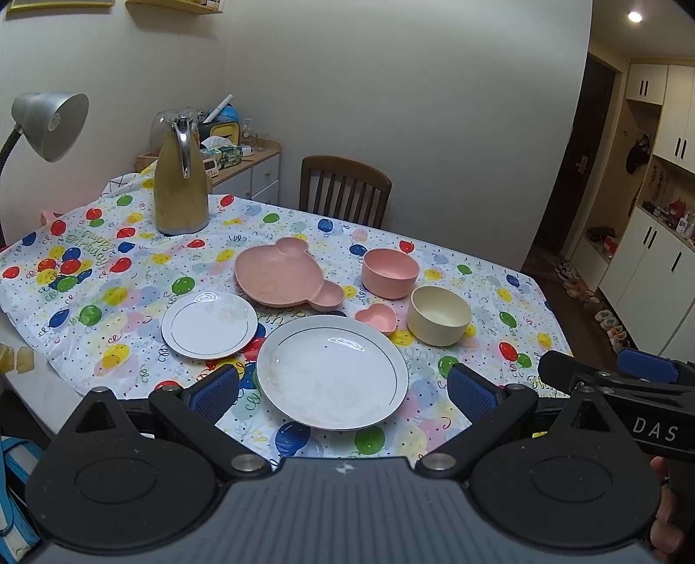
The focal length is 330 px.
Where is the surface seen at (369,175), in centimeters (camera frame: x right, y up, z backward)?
(10.8, 47.9, -130.5)

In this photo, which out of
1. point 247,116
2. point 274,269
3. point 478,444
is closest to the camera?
point 478,444

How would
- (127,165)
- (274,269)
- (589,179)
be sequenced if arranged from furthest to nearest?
(589,179), (127,165), (274,269)

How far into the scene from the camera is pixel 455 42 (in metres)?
0.99

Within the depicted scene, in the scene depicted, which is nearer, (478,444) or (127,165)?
(478,444)

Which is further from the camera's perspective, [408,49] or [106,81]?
[408,49]

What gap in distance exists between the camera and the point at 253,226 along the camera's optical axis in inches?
30.22

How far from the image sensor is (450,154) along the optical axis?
1276 mm

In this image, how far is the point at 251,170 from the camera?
1.18 metres

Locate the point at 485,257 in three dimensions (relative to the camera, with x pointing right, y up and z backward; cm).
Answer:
(70.1, 15.7, -149.5)

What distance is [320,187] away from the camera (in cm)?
146.0

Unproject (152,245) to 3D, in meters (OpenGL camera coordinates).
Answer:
(-0.427, 0.097, -0.634)

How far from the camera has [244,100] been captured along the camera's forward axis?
130.2cm

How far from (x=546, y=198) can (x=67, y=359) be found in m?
1.72

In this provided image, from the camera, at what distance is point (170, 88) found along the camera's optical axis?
94.6 cm

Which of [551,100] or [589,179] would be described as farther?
[589,179]

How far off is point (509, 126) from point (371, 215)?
751 millimetres

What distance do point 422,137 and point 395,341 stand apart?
107.9cm

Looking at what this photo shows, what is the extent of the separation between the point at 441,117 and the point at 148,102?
116.7 cm

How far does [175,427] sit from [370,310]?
49.2 cm

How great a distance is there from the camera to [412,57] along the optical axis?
1076 mm

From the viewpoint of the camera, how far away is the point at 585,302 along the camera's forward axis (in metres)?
2.16

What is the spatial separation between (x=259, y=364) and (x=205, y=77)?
1.35 metres
